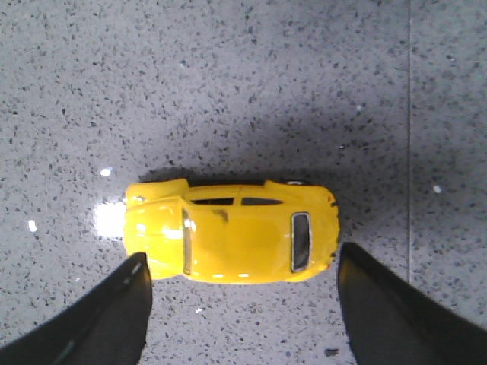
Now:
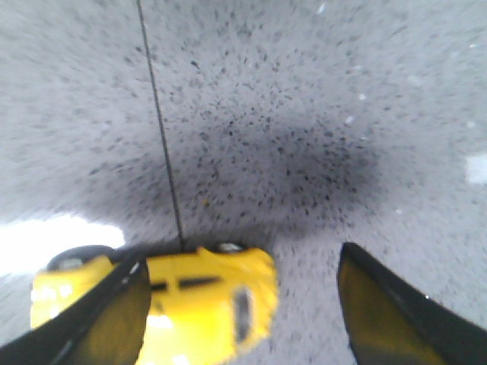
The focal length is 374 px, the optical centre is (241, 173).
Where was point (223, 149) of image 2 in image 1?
[464, 138]
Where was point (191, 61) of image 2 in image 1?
[448, 54]
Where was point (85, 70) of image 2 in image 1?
[352, 57]
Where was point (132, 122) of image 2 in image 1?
[384, 105]
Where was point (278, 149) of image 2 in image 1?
out of view
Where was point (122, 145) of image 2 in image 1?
[371, 126]
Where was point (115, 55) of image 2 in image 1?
[380, 45]
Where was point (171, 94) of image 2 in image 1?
[424, 83]
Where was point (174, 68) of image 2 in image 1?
[431, 59]
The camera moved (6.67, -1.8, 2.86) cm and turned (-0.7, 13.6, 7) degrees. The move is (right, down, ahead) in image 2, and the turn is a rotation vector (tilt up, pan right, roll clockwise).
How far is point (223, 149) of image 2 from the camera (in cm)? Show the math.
Match in image 1: (464, 138)
Lens distortion: small
Without the rotation = (464, 138) rotated by (0.7, -13.6, -7) degrees = (352, 118)
Parallax in x = 352 - 223 = 129 px
Pixels from centre = 352 - 241 = 111 px
Depth = (focal length * move right - pixels from centre * move ahead) / parallax = (374 * 6.67 - 111 * 2.86) / 129 = (2494.58 - 317.46) / 129 = 2177.12 / 129 = 16.9 cm
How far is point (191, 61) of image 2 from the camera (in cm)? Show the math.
Match in image 1: (448, 54)
Lens distortion: small
Without the rotation = (448, 54) rotated by (0.7, -13.6, -7) degrees = (330, 43)
Parallax in x = 330 - 191 = 139 px
Pixels from centre = 330 - 241 = 89 px
Depth = (focal length * move right - pixels from centre * move ahead) / parallax = (374 * 6.67 - 89 * 2.86) / 139 = (2494.58 - 254.54) / 139 = 2240.04 / 139 = 16.1 cm
